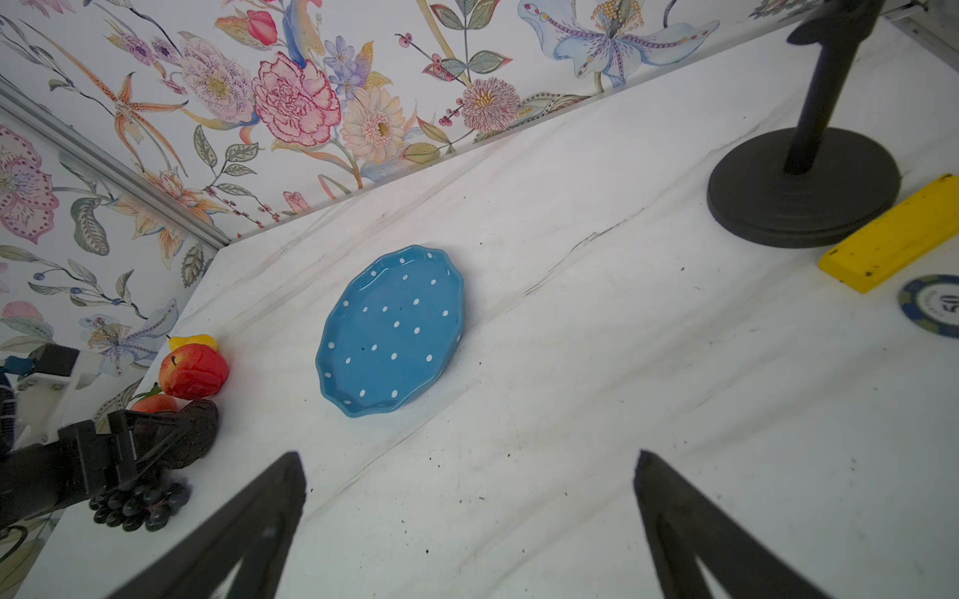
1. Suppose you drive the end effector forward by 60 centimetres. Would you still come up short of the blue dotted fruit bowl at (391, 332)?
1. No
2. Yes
1.
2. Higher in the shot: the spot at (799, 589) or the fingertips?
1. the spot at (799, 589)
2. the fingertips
2.
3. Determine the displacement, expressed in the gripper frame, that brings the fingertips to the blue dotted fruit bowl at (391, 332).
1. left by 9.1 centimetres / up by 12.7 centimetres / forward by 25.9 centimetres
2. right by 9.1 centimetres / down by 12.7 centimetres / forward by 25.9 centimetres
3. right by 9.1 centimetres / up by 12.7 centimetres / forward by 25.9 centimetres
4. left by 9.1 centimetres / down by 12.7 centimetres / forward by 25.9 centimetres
4.
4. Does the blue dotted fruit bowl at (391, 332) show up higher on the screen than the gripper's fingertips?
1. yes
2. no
1.
